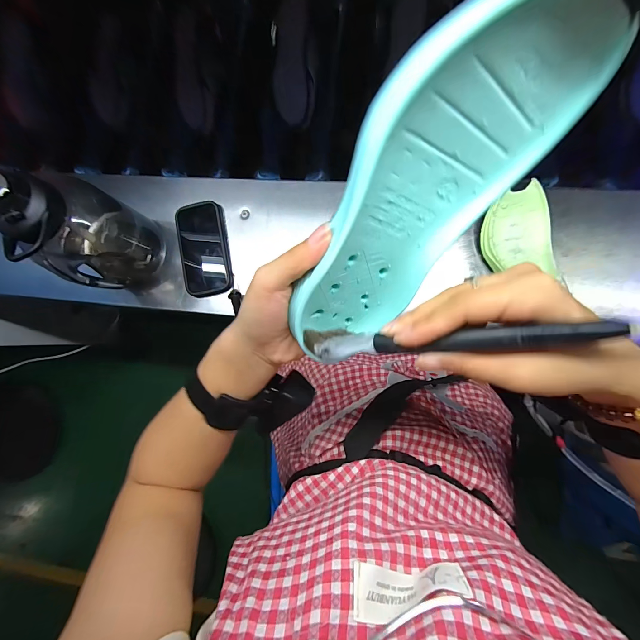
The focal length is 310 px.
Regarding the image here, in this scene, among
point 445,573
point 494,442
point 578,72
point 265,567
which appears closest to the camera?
point 578,72

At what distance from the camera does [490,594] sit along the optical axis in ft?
0.54

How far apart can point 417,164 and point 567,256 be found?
1.411 ft

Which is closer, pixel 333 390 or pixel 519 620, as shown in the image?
pixel 519 620

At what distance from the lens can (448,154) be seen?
0.17 metres

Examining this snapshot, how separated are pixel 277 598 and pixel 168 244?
518 millimetres

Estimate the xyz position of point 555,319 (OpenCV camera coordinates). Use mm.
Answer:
(114, 0, 150)

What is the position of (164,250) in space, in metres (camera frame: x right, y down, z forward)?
(-0.266, -0.119, 0.531)

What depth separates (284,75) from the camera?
0.55 metres

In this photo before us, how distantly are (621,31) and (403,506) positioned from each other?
28.9cm

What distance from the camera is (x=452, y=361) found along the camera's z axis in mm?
179

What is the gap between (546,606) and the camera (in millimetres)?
165

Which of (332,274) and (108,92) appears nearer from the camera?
(332,274)

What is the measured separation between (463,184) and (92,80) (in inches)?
30.23

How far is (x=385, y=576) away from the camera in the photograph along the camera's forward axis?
17.6 cm

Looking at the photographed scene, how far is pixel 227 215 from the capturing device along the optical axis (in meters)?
0.53

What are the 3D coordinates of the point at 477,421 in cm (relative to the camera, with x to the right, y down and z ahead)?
(19.5, 12.6, 38.5)

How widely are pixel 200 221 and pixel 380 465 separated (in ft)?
1.54

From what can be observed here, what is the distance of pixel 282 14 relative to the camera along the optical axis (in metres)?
0.54

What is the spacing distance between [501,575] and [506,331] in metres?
0.14

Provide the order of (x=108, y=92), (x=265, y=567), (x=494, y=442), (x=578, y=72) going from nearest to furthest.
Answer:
(x=578, y=72) < (x=265, y=567) < (x=494, y=442) < (x=108, y=92)

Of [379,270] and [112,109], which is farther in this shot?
[112,109]

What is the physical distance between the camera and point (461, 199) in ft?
0.60
